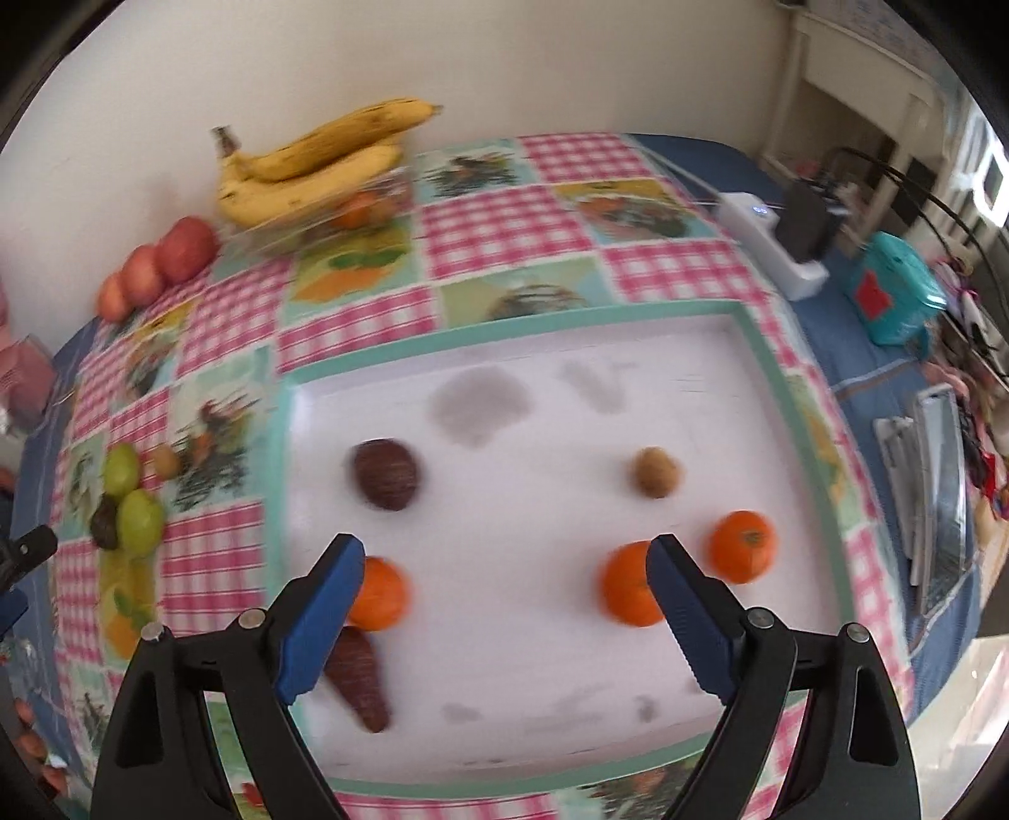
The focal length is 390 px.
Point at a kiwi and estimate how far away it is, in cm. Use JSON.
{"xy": [656, 472], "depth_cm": 17.3}
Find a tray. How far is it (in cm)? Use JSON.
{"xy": [767, 354], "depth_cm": 19.2}
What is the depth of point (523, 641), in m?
0.165
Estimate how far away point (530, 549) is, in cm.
18.3
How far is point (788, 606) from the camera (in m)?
0.155
